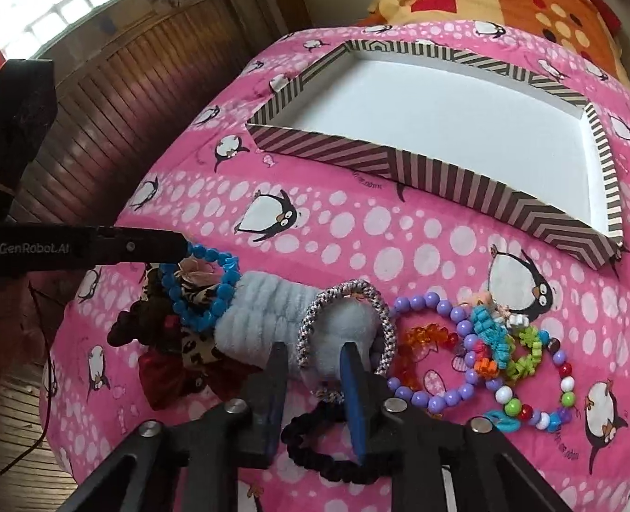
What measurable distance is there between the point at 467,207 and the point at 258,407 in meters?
0.182

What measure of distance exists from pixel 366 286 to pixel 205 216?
0.175 m

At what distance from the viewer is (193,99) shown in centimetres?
48.5

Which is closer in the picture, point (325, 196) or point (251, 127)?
point (325, 196)

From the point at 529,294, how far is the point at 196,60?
2.131 feet

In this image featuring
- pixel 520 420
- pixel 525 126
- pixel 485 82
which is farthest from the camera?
pixel 485 82

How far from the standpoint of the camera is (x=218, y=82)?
52.2 cm

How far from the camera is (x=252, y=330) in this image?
0.435 ft

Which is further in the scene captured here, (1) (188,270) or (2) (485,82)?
(2) (485,82)

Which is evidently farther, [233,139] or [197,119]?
[197,119]

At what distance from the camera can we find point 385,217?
0.193 m

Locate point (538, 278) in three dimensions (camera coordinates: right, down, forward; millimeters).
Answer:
(144, 11, 141)

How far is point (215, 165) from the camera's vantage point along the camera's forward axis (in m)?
0.282

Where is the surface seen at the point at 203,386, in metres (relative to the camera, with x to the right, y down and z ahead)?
(-0.074, 0.086, 0.163)

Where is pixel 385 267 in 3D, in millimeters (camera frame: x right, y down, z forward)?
(44, 7, 174)

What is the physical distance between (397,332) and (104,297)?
276mm

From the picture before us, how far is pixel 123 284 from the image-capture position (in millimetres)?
232

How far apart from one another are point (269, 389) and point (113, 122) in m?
0.497

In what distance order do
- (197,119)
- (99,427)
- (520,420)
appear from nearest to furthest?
1. (520,420)
2. (99,427)
3. (197,119)

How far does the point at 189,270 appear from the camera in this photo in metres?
0.161

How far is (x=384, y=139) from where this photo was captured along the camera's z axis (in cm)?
23.3

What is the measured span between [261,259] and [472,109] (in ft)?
0.835

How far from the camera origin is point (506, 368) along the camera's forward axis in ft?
0.362
